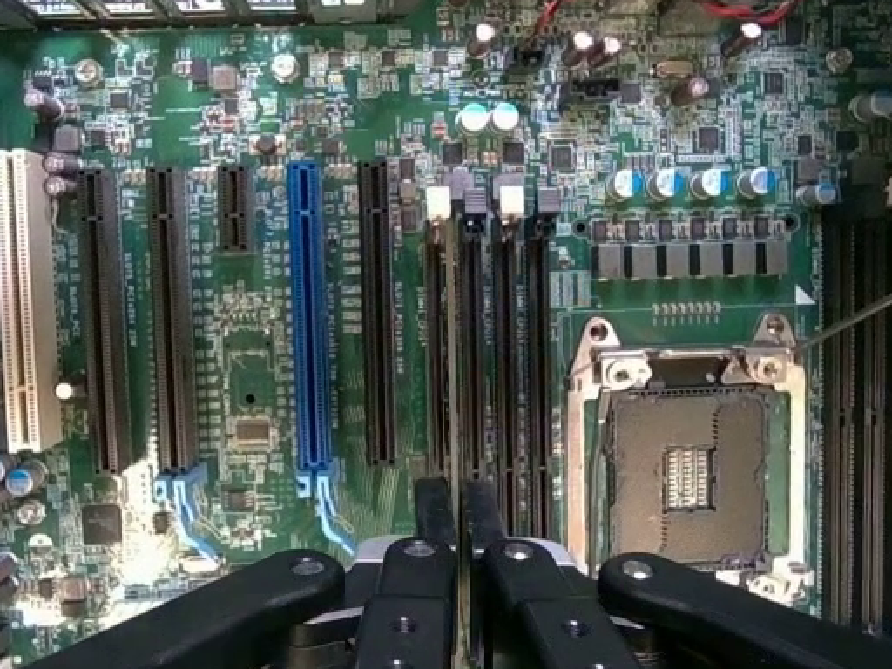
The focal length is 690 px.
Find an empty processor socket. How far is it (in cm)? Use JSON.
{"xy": [690, 476], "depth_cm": 21.6}
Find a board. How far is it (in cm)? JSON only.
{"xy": [243, 389], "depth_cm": 21.2}
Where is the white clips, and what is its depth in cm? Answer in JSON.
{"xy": [443, 201], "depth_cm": 19.3}
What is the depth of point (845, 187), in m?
0.21
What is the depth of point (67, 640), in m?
0.21
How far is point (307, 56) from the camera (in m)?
0.21
